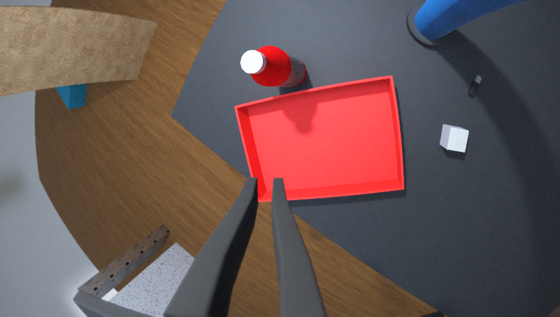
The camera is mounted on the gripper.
I need to know which is nearer the camera, the tray @ <325, 140> or the cube @ <454, 138>.
cube
How far does the bottle @ <273, 67> lie from the point of view of this shot? Use cm.
29.4
camera to the plug @ <474, 86> distance pls
Use cm.
32.2
Please estimate how far the bottle @ <273, 67> lies from the plug @ <474, 86>. Use cm.
38.8
Pick the nearer of the spot at pixel <330, 59> and the spot at pixel <198, 156>.
spot at pixel <330, 59>
